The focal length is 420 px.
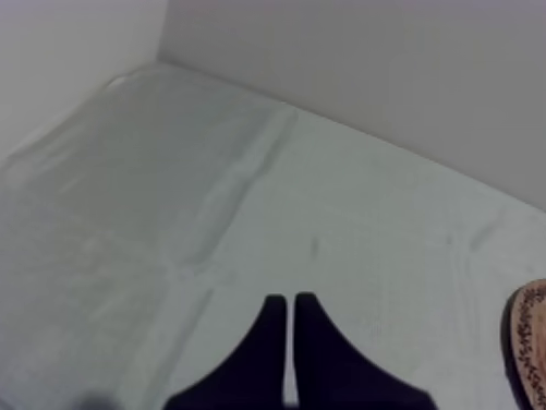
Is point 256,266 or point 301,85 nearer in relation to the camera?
point 256,266

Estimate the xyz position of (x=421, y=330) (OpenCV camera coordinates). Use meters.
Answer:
(0.133, 0.113, 0.352)

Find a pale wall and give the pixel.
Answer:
(407, 86)

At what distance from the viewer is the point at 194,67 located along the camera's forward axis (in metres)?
0.650

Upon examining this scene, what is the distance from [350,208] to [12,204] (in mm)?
363

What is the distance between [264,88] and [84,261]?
1.329ft

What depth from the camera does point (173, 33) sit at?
2.084 ft

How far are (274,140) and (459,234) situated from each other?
10.44 inches

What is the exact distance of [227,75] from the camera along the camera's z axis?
64.3cm

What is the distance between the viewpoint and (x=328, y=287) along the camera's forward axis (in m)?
0.373

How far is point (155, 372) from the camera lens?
27.3 cm

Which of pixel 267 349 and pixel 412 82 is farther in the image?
pixel 412 82

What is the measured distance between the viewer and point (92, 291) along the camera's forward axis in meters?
0.315

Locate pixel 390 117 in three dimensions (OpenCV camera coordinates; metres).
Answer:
(0.175, -0.131, 0.602)

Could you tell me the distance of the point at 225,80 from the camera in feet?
2.118

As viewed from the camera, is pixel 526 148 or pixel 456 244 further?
pixel 526 148

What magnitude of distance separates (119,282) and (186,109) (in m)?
0.303

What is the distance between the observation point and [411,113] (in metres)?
0.588

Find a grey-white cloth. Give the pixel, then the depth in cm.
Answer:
(133, 218), 38.8 cm
